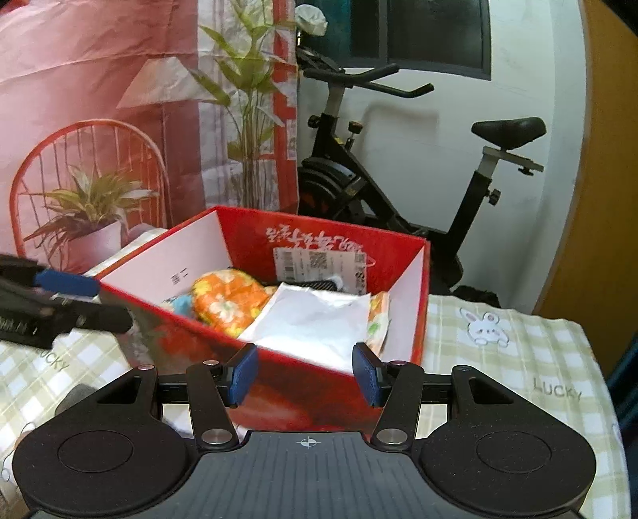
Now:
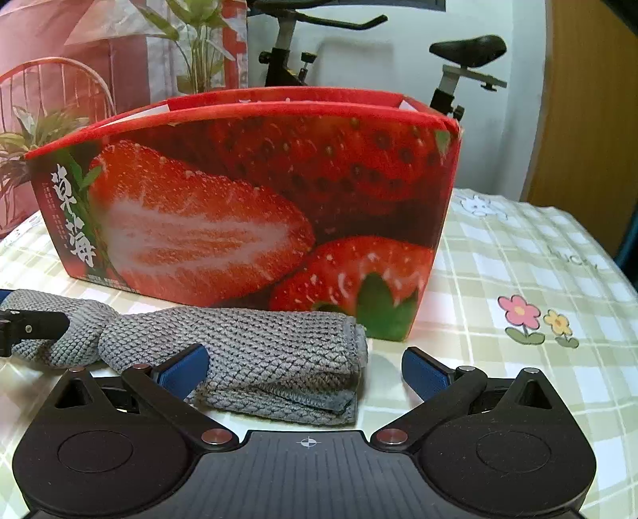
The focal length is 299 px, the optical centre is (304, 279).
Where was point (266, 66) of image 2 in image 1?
[315, 130]
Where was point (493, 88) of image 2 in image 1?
[530, 172]
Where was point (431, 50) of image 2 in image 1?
[473, 130]
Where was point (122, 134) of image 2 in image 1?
[182, 326]
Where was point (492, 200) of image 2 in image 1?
[501, 317]
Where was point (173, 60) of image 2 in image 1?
[224, 127]
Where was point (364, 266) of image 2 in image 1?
hidden
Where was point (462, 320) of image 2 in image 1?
hidden
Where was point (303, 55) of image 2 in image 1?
[350, 125]
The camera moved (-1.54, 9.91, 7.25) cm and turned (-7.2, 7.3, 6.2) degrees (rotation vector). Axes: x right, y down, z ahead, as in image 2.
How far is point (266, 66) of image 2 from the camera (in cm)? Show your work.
Match in image 1: (315, 130)
Lens distortion: too large to triangulate
Estimated depth ≈ 92.6 cm
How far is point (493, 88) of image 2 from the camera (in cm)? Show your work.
Match in image 1: (530, 172)
Lens distortion: too large to triangulate
Estimated depth ≈ 62.1 cm
